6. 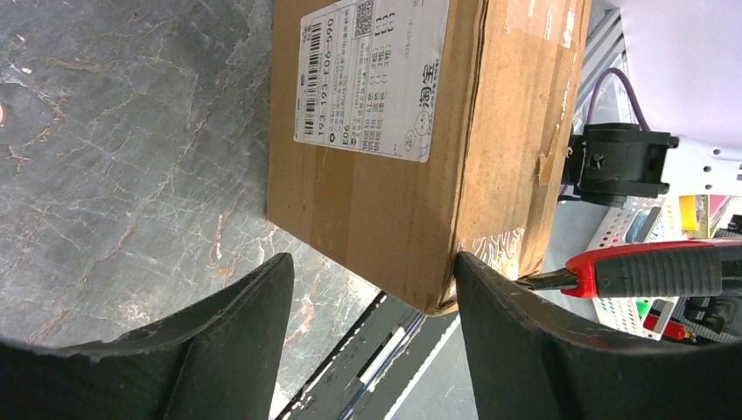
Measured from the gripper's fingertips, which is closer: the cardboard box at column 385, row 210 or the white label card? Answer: The cardboard box
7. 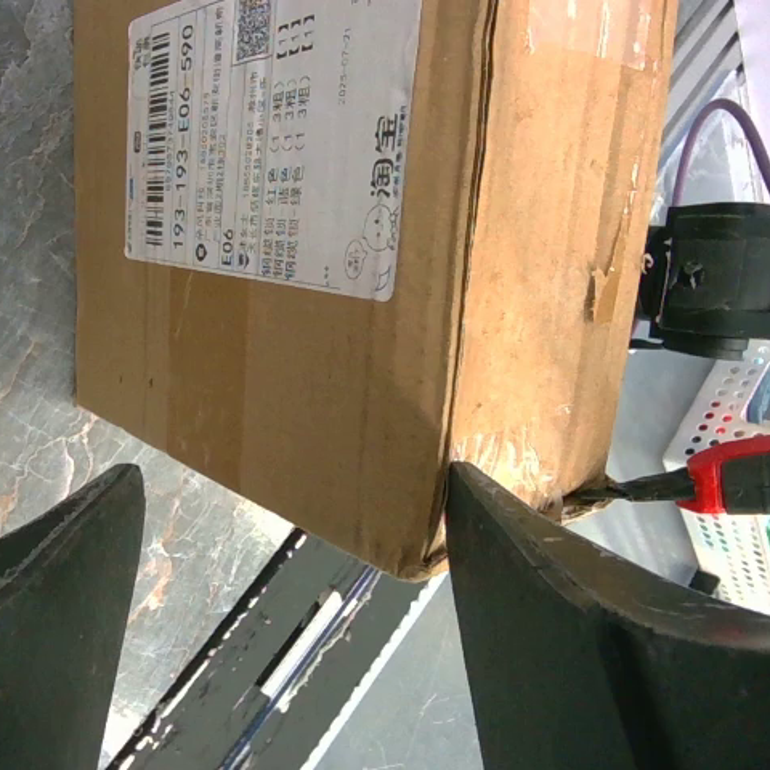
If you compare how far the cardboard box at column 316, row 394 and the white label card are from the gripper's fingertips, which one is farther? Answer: The white label card
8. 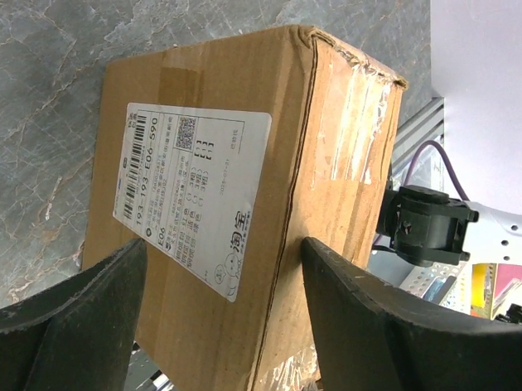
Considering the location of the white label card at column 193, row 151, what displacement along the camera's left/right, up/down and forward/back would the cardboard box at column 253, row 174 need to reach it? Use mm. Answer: Left 26 millimetres, up 13 millimetres, forward 29 millimetres
